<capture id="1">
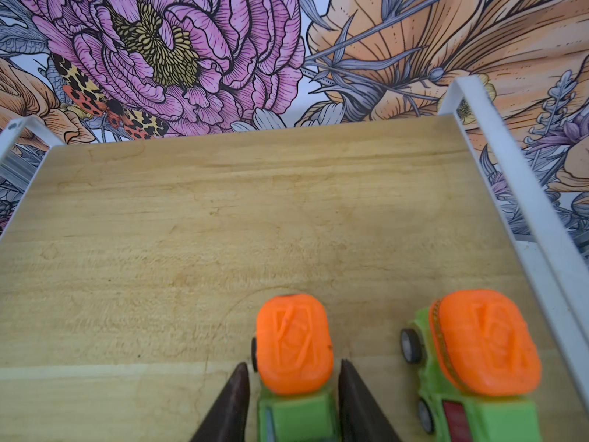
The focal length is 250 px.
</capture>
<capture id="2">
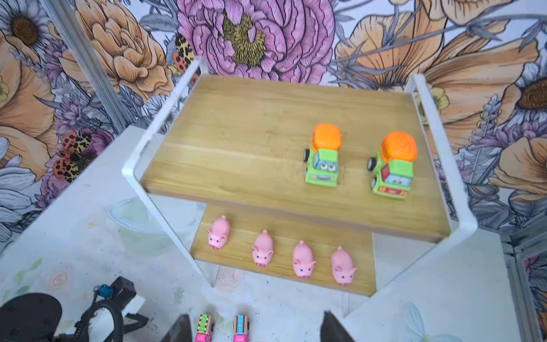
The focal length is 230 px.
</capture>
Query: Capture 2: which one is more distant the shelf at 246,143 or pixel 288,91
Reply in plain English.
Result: Pixel 288,91 is the more distant one.
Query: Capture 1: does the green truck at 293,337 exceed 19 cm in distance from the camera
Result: Nope
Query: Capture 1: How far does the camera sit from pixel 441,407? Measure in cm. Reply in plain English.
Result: Roughly 8.1 cm.
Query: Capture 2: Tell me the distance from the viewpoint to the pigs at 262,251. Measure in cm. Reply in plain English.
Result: The pigs at 262,251 sits about 33.4 cm away.
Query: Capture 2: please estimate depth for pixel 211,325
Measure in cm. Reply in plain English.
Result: That's 42.1 cm.
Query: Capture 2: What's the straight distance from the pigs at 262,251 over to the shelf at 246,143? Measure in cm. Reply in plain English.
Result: About 15.8 cm.
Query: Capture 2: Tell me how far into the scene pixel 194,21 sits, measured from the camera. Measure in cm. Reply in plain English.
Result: About 50.6 cm from the camera.
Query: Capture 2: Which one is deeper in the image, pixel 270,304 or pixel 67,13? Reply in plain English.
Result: Pixel 67,13 lies farther out.
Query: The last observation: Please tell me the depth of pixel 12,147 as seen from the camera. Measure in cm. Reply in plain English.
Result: Pixel 12,147 sits about 52.7 cm away.
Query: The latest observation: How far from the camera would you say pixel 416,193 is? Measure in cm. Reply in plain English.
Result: Close to 22.6 cm.
